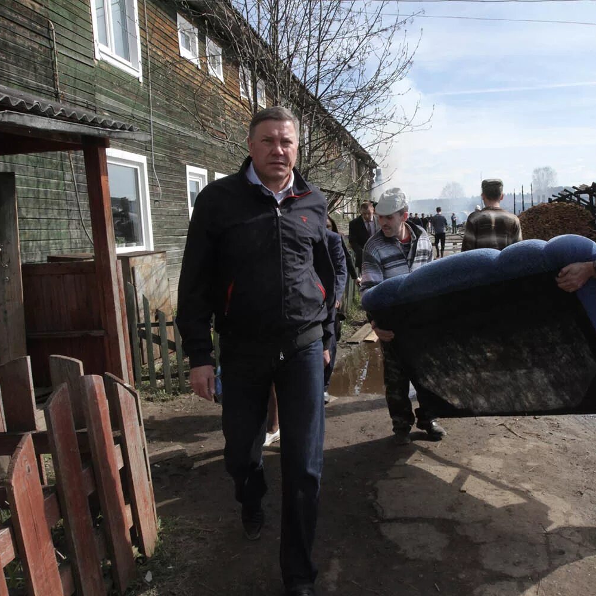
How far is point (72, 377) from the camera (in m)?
2.473
